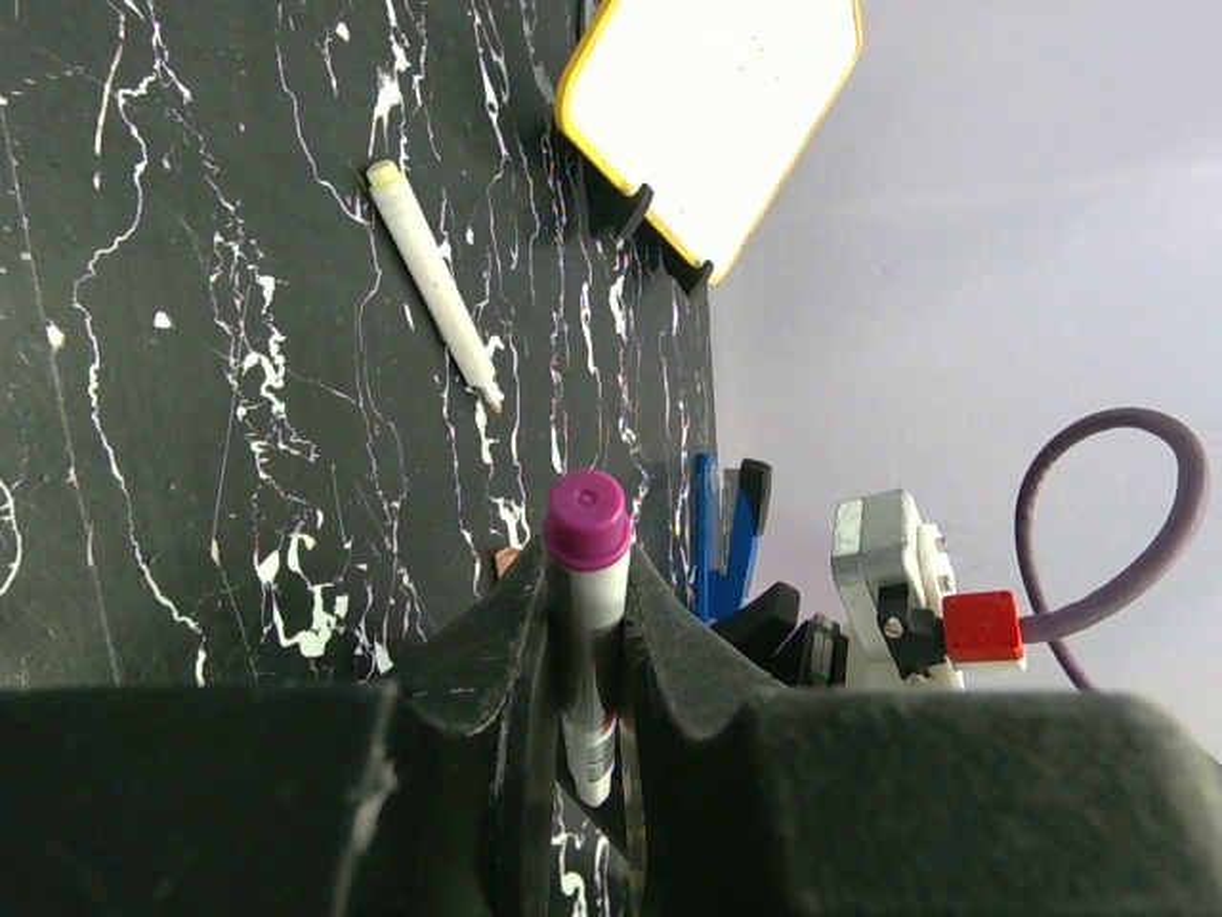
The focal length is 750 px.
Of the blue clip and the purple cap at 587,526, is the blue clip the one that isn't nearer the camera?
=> Yes.
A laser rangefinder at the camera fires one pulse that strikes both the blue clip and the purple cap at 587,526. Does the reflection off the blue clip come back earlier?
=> No.
